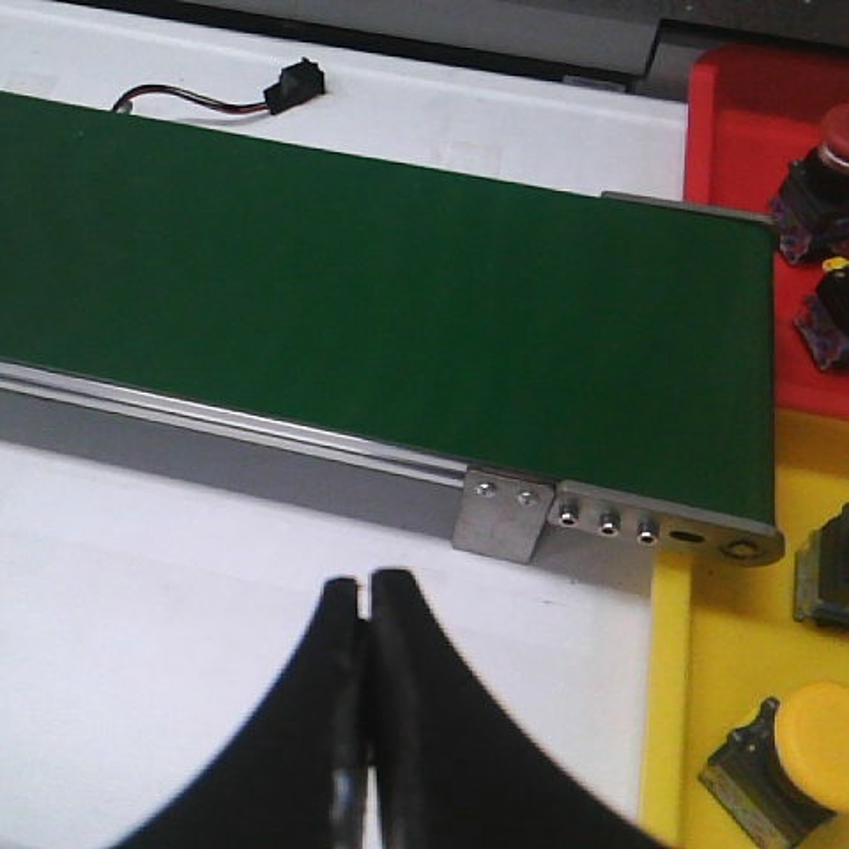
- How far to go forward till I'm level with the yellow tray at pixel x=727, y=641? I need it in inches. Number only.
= 7.9
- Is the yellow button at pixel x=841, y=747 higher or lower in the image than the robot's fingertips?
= Lower
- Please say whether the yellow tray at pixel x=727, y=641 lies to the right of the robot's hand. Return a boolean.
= True
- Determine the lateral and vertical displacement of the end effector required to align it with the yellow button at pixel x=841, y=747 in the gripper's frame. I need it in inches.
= right 5.4 and down 4.5
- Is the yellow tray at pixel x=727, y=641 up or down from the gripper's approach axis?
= down
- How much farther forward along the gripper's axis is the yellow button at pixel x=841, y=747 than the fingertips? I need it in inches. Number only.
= 4.4
